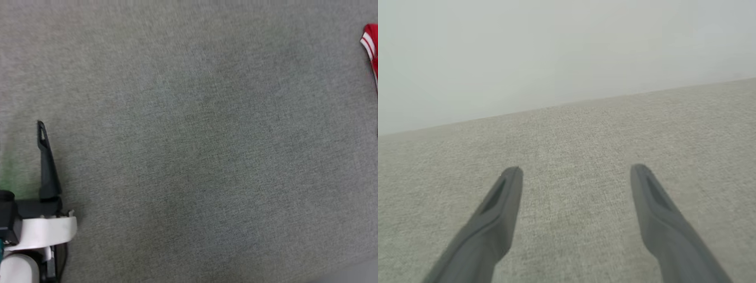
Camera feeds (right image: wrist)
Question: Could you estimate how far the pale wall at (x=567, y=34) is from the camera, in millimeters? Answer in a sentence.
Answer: The camera is separated from the pale wall at (x=567, y=34) by 435 mm.

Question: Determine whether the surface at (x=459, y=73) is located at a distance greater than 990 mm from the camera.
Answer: No

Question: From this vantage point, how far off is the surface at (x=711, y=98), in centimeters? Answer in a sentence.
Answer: The camera sees the surface at (x=711, y=98) at a depth of 28 cm.

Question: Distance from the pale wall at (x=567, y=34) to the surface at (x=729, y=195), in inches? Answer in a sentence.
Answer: Measured point to point, the surface at (x=729, y=195) and the pale wall at (x=567, y=34) are 14 in apart.

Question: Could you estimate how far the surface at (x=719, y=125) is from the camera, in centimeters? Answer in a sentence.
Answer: The z-distance from the camera to the surface at (x=719, y=125) is 22 cm.

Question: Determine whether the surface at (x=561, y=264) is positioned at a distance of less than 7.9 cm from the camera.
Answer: No

